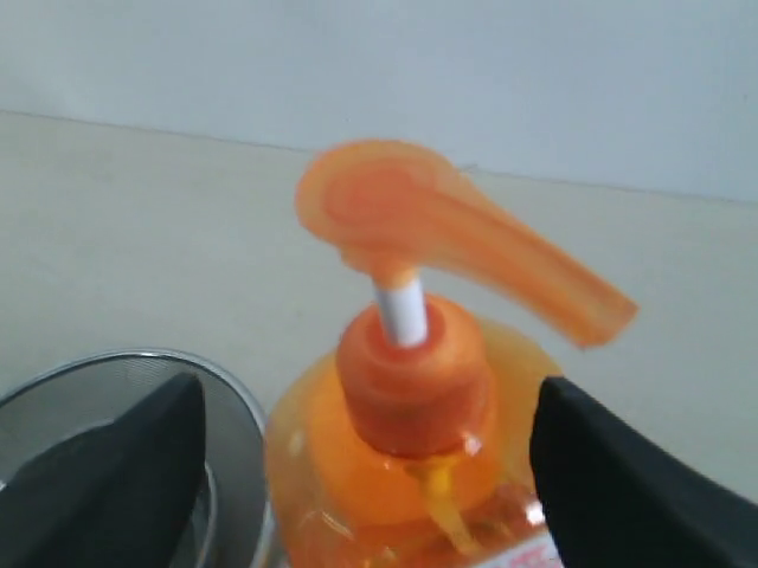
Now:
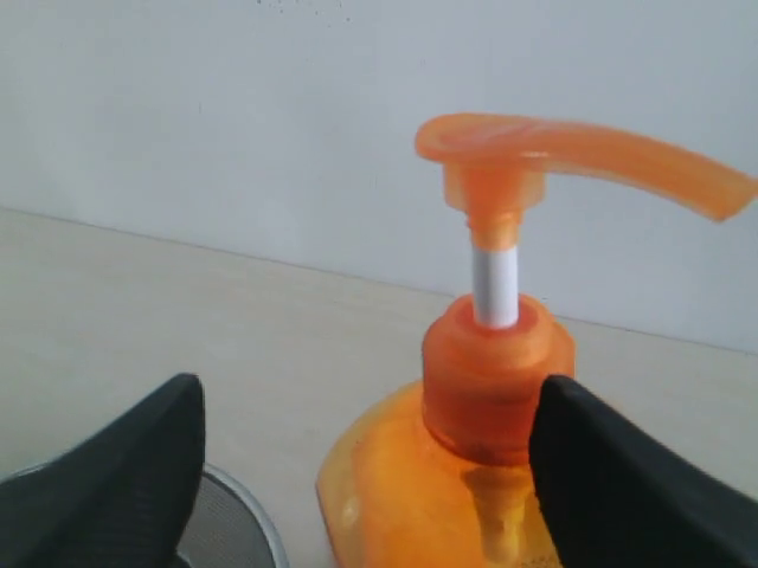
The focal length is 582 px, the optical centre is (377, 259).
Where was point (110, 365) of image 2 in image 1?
[110, 265]
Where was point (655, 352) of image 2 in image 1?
[630, 206]
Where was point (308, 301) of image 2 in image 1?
[291, 184]
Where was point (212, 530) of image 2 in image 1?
[212, 416]
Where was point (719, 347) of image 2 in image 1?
[694, 196]
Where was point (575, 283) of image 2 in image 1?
[551, 145]
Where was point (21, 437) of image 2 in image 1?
[40, 340]
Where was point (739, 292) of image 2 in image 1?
[714, 142]
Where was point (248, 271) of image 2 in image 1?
[230, 158]
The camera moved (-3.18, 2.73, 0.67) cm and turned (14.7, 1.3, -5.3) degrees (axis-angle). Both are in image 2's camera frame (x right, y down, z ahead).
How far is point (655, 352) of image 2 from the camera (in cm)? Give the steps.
In image 1: (630, 206)
Lens distortion: small
Corrected for the turn = (630, 206) rotated by (-14.7, -1.3, 5.3) degrees = (615, 379)
Disparity in x = 615 - 655 = -40 px
Pixels from centre = 615 - 377 = 238 px
Depth = (focal length × move right - pixels from centre × move ahead) / disparity = (582 × (-3.18) - 238 × 0.67) / (-40) = (-1850.76 - 159.46) / (-40) = -2010.22 / (-40) = 50.3 cm
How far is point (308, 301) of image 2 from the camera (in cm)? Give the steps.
In image 1: (291, 184)
Lens distortion: small
Corrected for the turn = (291, 184) rotated by (-14.7, -1.3, 5.3) degrees = (278, 326)
Disparity in x = 278 - 308 = -30 px
Pixels from centre = 278 - 377 = -99 px
Depth = (focal length × move right - pixels from centre × move ahead) / disparity = (582 × (-3.18) - (-99) × 0.67) / (-30) = (-1850.76 - (-66.33)) / (-30) = -1784.43 / (-30) = 59.5 cm
